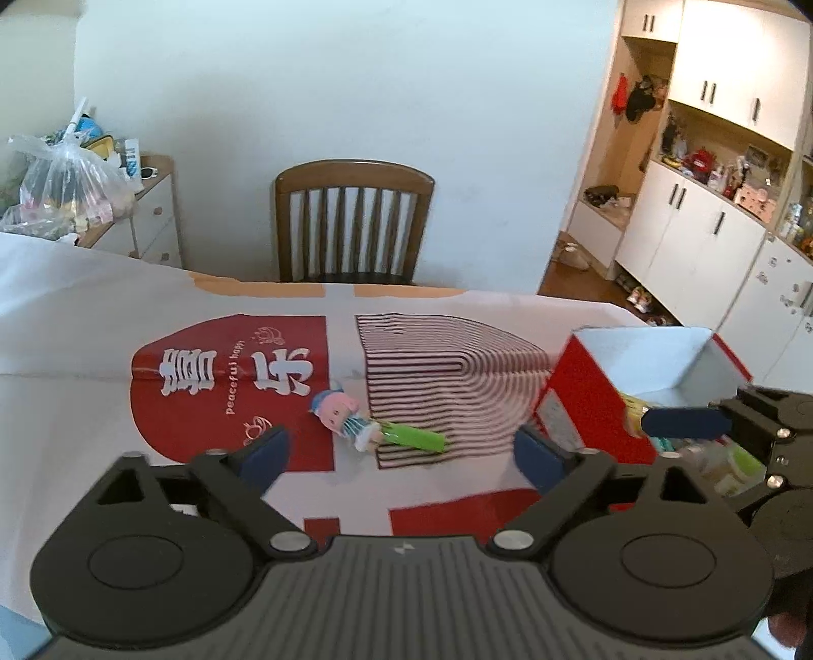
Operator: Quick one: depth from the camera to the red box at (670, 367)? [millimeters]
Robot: 419 millimeters
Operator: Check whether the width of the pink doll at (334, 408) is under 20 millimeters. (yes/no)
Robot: no
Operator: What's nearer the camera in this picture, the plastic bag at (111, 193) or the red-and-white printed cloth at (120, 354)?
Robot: the red-and-white printed cloth
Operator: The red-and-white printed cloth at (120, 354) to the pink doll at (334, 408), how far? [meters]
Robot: 0.259 meters
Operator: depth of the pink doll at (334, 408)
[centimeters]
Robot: 32.4 centimeters
